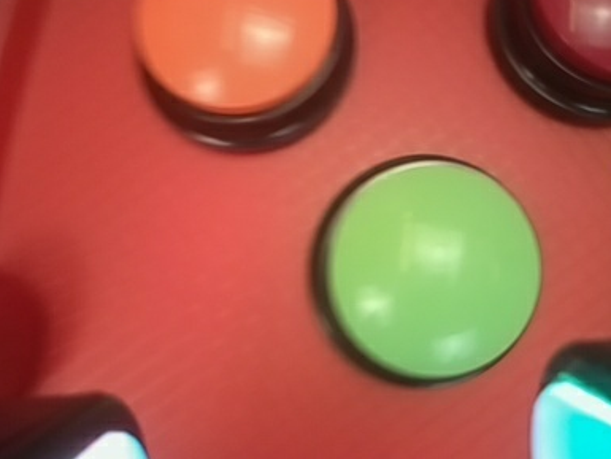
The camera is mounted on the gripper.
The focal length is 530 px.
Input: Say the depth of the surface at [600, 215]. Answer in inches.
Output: 8 in.
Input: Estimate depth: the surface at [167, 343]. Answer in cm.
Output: About 21 cm.
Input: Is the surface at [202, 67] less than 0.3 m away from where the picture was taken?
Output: Yes.
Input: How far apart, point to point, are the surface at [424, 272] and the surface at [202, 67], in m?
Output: Straight line: 0.11 m.
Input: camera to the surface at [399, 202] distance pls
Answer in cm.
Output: I'd estimate 18 cm.
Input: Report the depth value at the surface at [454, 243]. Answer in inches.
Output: It's about 7 in away.
